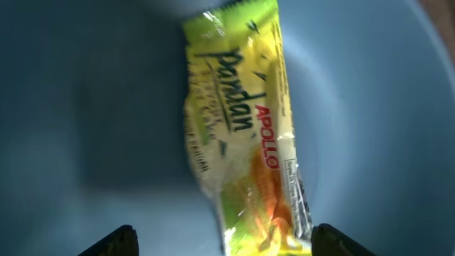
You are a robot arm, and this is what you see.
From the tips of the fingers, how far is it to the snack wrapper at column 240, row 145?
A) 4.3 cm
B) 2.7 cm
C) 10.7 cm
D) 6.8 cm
A) 4.3 cm
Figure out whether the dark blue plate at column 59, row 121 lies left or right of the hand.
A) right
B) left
B) left
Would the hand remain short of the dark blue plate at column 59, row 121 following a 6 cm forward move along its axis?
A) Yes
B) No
B) No
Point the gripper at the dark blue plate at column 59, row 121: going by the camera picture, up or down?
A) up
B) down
A) up
